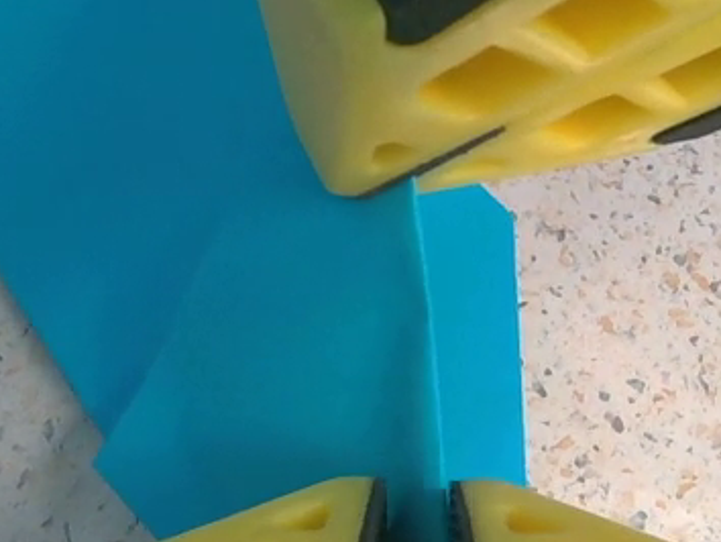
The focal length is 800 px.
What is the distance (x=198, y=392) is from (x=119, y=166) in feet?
0.178

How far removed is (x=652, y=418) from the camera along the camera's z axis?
15.9cm

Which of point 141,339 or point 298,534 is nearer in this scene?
point 298,534

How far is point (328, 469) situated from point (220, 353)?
2.5cm

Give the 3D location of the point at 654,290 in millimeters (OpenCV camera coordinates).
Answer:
(65, 4, 172)

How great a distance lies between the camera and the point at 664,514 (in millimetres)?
151

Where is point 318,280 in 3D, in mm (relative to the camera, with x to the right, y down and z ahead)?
(-5, 1, 104)

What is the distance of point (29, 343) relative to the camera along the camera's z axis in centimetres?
15.4

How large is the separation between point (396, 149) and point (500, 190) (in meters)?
0.102

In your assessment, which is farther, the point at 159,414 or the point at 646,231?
the point at 646,231

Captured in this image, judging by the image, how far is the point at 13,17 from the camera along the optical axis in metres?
0.166

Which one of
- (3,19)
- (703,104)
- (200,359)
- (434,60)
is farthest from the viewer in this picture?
(3,19)

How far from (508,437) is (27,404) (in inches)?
3.51

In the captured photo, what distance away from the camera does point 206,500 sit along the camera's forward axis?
0.125m

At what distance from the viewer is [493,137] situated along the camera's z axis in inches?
3.16

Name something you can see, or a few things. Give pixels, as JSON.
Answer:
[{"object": "paper", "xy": [225, 290]}]

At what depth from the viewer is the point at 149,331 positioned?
5.86 inches

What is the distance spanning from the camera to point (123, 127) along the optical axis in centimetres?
15.5
